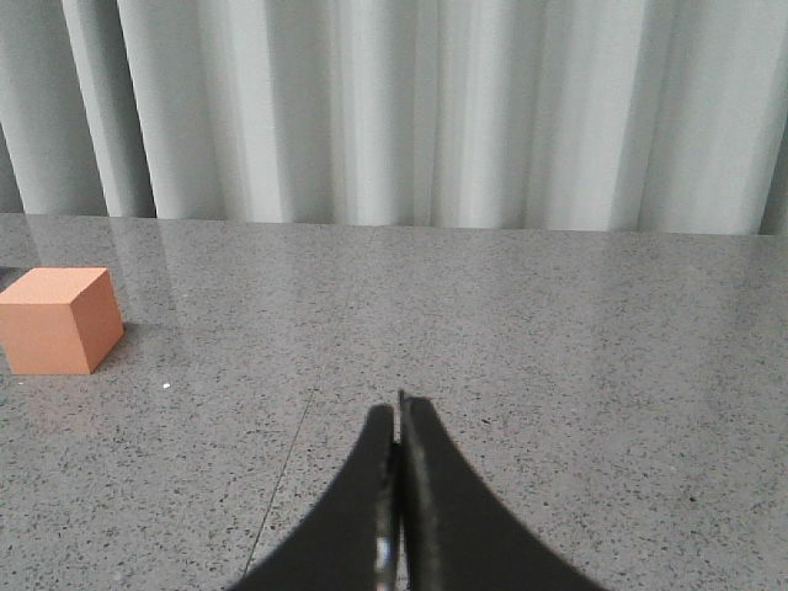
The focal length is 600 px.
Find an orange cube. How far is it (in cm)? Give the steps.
Pixel: (57, 319)
Endpoints: (62, 267), (62, 373)
Size in pixels = 373 - 267 = 106 px
True size: about 8.2 cm
Depth = focal length * true size / size in pixels = 600 * 8.2 / 106 = 46.4 cm
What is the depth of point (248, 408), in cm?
42.0
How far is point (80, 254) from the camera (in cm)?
65.8
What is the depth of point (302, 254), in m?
0.66
